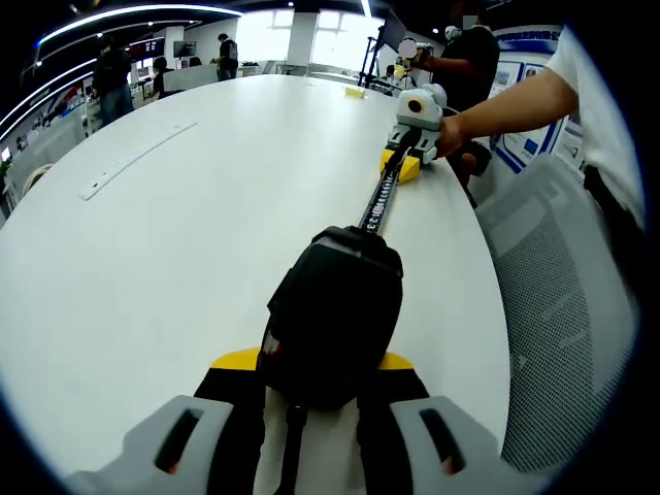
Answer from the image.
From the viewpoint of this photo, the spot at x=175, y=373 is 100 millimeters away.
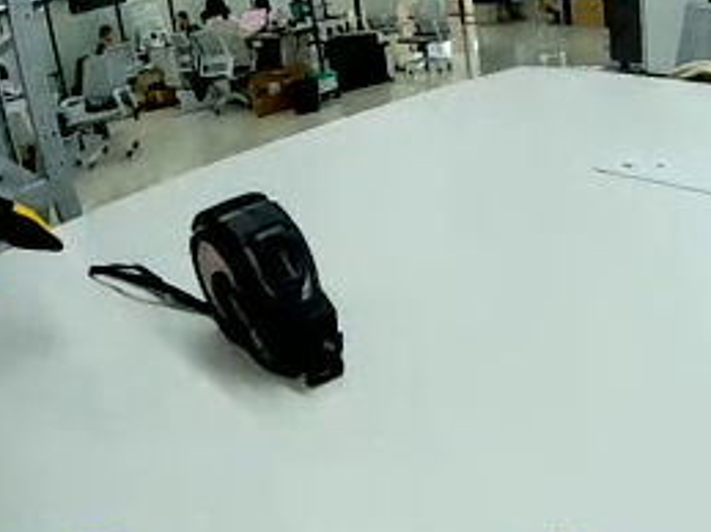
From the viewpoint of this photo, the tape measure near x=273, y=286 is 285 millimeters away.
